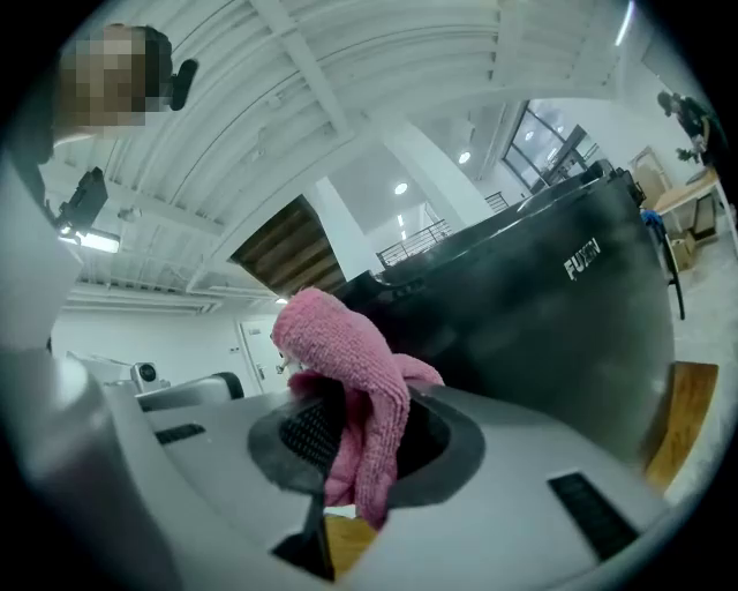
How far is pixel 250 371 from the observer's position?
2757 mm

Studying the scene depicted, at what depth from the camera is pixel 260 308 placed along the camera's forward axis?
3.753 meters

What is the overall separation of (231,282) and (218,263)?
70.9 centimetres

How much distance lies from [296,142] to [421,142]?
1.111 meters

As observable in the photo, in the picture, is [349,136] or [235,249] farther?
[235,249]

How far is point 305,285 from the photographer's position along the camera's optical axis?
2.598 m

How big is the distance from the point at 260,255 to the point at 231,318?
5.709 ft

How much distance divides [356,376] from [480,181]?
8468 mm

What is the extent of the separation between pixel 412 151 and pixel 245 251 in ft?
7.262

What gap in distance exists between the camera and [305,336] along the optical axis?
6.1cm

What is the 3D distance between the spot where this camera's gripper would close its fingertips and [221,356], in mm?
3509

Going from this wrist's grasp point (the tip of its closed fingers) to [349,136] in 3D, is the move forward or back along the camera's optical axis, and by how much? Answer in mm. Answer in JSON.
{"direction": "forward", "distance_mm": 1119}

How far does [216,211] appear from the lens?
144.8cm

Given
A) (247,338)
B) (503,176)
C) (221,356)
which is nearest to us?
(221,356)

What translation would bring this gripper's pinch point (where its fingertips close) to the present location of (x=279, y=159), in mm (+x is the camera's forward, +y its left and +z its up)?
(1235, 815, 1306)

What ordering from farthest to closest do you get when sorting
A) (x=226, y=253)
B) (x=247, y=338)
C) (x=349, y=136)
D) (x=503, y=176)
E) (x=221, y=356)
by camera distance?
1. (x=503, y=176)
2. (x=247, y=338)
3. (x=221, y=356)
4. (x=226, y=253)
5. (x=349, y=136)

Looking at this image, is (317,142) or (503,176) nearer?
(317,142)

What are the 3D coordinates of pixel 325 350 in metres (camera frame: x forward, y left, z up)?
(0.061, 0.014, -0.022)

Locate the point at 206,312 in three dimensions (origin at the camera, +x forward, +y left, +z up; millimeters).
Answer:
(2463, 2827, -394)

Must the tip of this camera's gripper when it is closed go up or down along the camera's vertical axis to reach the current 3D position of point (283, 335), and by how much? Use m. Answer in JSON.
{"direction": "up", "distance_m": 0.036}

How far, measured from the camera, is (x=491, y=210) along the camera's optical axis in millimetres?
863

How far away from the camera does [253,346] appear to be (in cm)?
308.5

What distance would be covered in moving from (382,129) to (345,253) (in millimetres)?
1143

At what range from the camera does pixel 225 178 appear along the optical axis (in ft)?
3.939

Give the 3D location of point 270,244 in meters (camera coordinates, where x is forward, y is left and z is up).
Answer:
(2.088, 1.248, 0.607)

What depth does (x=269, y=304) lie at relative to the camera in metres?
4.070

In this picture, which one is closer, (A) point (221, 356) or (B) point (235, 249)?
(B) point (235, 249)
